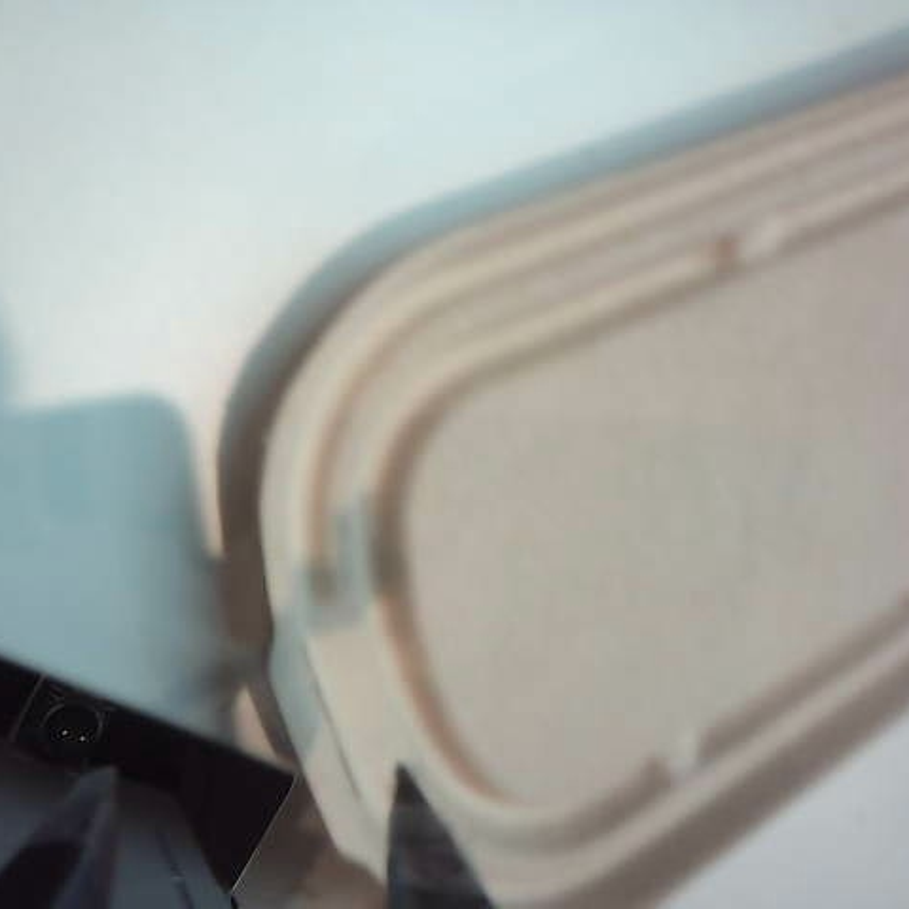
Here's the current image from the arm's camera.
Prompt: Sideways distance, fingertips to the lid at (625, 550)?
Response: 6.1 cm to the right.

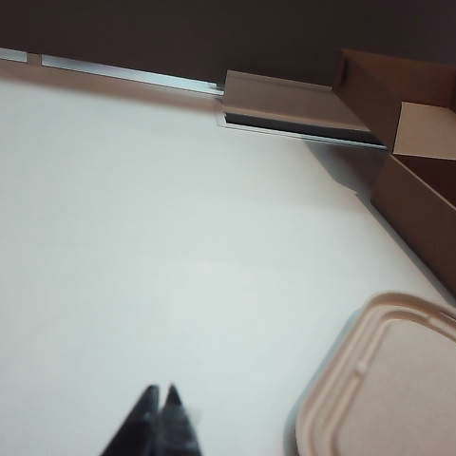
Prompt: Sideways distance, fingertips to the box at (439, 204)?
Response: 23.1 cm to the right.

